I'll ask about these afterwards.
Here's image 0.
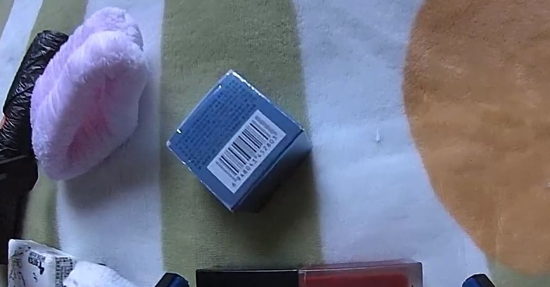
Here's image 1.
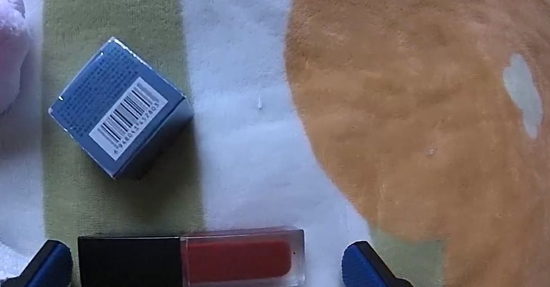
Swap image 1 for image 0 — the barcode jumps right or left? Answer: right
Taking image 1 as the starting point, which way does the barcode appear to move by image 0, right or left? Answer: right
